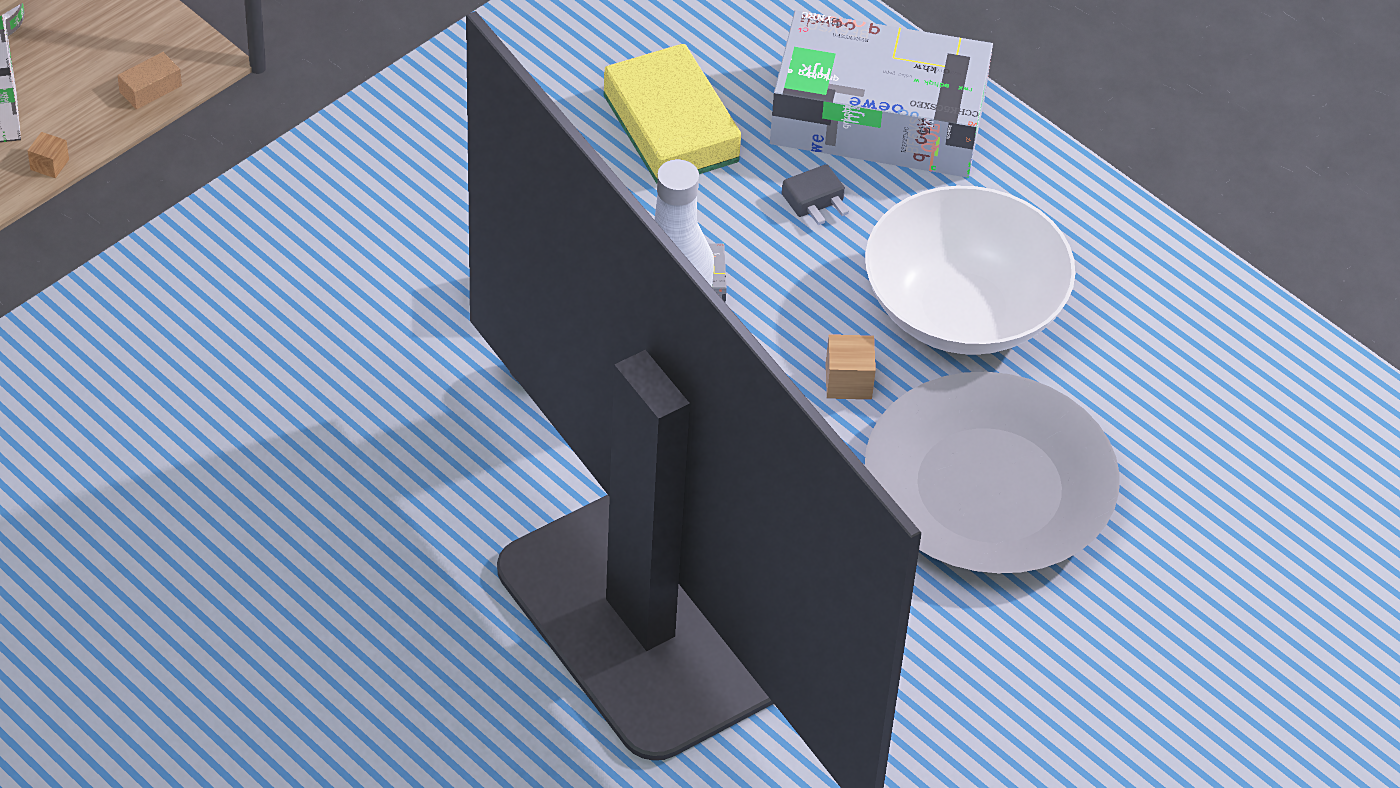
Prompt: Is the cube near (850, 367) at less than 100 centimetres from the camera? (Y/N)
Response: N

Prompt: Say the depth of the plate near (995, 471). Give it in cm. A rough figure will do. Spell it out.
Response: Two hundred seventy-one centimetres

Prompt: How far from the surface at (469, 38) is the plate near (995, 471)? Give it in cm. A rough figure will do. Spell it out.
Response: Fifty-five centimetres

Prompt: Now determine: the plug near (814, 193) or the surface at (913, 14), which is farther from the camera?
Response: The surface at (913, 14)

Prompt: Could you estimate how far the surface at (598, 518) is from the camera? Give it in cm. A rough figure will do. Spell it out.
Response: Two hundred sixty-six centimetres

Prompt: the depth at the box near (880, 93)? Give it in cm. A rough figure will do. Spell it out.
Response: Two hundred eighty-eight centimetres

